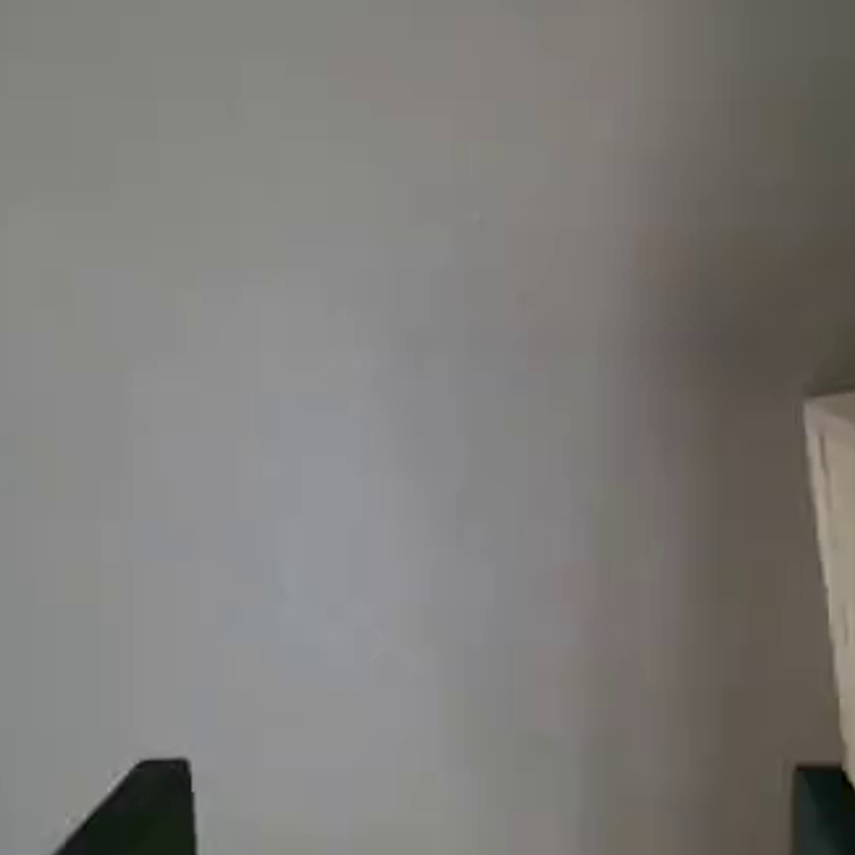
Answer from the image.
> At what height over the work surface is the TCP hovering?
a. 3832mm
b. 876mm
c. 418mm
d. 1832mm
c
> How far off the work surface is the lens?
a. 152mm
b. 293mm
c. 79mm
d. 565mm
d
